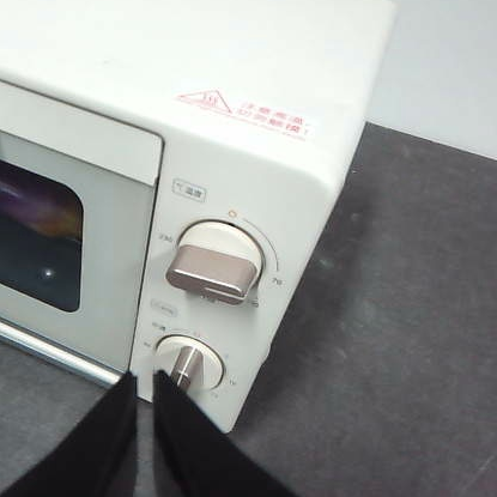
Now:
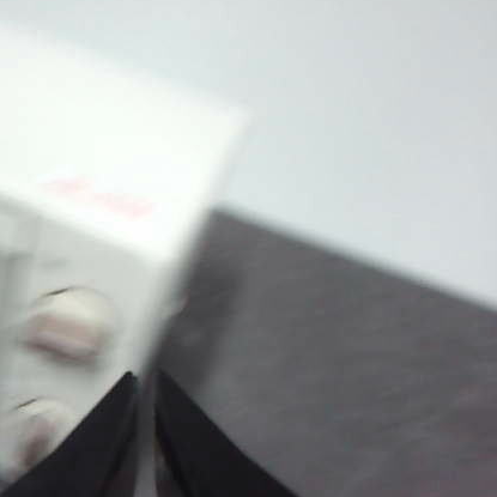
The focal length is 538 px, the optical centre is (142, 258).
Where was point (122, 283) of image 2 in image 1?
[279, 210]
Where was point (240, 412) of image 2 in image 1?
[386, 345]
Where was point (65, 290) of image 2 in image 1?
[209, 219]
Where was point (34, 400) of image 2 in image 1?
[172, 335]
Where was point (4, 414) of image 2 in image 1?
[140, 347]
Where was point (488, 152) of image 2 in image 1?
out of view
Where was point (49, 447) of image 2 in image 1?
[188, 381]
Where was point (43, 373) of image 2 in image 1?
[183, 307]
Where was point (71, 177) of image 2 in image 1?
[213, 86]
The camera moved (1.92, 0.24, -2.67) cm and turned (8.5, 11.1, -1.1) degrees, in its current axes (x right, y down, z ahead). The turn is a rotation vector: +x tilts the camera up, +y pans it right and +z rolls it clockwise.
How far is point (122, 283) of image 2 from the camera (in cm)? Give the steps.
In image 1: (279, 210)
Lens distortion: small
Without the rotation = (279, 210) rotated by (-8.5, -11.1, 1.1) degrees = (172, 292)
Shift in x = 172 - 122 = 50 px
Pixels from centre = 172 - 142 = 30 px
Depth = (focal length * move right - pixels from centre * move ahead) / shift = (538 * 1.92 - 30 * (-2.67)) / 50 = (1032.96 - (-80.1)) / 50 = 1113.06 / 50 = 22.3 cm
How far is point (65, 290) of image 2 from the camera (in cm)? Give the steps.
In image 1: (209, 219)
Lens distortion: small
Without the rotation = (209, 219) rotated by (-8.5, -11.1, 1.1) degrees = (104, 299)
Shift in x = 104 - 65 = 39 px
Pixels from centre = 104 - 142 = -38 px
Depth = (focal length * move right - pixels from centre * move ahead) / shift = (538 * 1.92 - (-38) * (-2.67)) / 39 = (1032.96 - 101.46) / 39 = 931.5 / 39 = 23.9 cm
